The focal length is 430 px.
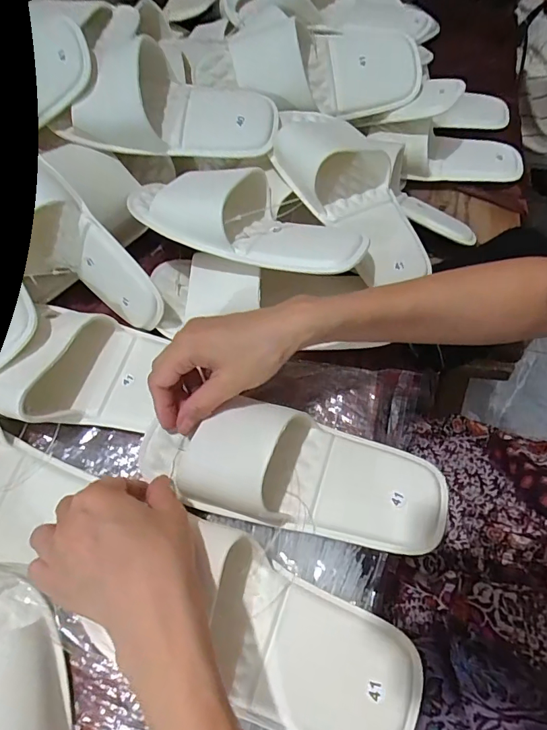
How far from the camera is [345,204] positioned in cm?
43.0

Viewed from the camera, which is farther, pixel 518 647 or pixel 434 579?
pixel 434 579

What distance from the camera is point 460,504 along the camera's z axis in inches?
18.20

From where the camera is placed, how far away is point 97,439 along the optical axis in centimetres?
38.6

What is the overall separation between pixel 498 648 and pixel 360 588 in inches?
5.05

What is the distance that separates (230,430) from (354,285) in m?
0.19

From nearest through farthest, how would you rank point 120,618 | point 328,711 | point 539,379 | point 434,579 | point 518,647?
point 120,618, point 328,711, point 518,647, point 434,579, point 539,379

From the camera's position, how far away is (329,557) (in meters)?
0.32

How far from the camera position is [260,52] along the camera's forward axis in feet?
1.54

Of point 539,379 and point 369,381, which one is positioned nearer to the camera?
point 369,381

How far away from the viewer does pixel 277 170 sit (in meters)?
0.45

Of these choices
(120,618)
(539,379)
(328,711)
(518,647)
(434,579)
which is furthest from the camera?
(539,379)

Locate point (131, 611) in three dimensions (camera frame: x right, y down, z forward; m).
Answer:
(-0.070, 0.121, 0.214)

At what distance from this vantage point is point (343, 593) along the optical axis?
0.30 meters

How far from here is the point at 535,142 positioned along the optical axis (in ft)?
2.61

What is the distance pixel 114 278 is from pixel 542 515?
43.9 centimetres

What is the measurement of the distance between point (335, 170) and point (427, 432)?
1.007 ft

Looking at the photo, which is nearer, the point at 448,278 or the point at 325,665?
the point at 325,665

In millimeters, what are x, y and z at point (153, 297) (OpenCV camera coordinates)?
(-109, -61, 394)

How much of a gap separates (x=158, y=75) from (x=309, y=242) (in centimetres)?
23.4

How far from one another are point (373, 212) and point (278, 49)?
0.683 ft

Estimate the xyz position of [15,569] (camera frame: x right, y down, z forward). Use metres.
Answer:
(-0.192, 0.152, 0.323)

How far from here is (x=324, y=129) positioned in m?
0.45
